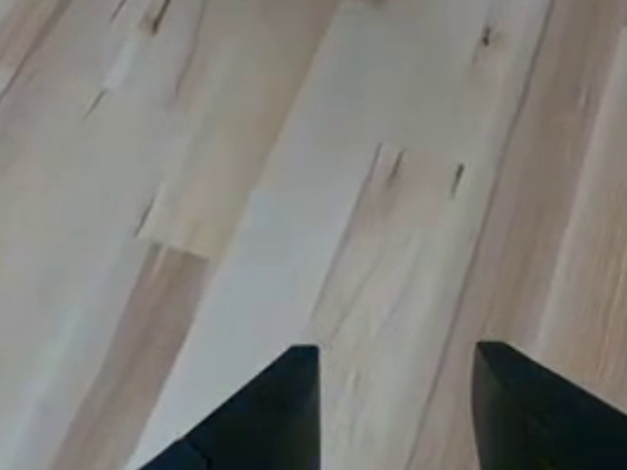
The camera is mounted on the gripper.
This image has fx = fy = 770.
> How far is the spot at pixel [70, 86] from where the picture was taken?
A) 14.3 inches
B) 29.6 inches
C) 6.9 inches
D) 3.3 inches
A
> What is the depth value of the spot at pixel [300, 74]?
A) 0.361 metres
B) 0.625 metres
A
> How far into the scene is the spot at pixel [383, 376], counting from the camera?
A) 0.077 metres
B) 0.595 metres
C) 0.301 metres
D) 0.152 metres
C
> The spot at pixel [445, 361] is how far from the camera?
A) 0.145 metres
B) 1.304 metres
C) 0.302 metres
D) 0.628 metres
C
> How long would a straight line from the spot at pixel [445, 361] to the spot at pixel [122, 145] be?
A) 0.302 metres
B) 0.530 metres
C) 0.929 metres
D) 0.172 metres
D
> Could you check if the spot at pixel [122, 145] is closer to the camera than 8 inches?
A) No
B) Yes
A
